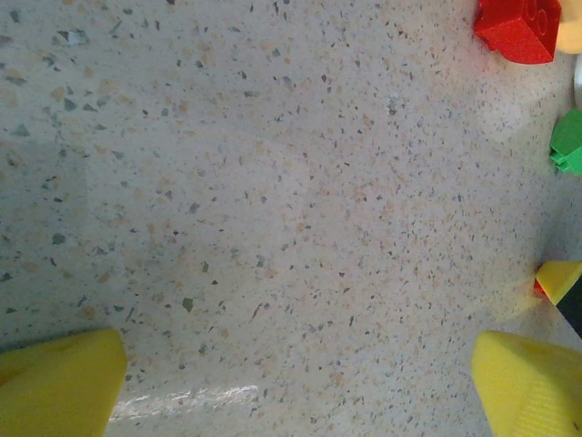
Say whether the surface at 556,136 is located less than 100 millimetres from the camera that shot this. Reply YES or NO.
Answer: NO
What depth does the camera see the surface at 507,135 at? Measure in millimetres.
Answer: 223 millimetres
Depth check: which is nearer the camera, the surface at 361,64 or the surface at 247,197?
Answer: the surface at 247,197
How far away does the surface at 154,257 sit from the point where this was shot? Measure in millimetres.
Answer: 99 millimetres
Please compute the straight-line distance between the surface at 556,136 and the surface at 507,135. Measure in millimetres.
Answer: 76 millimetres
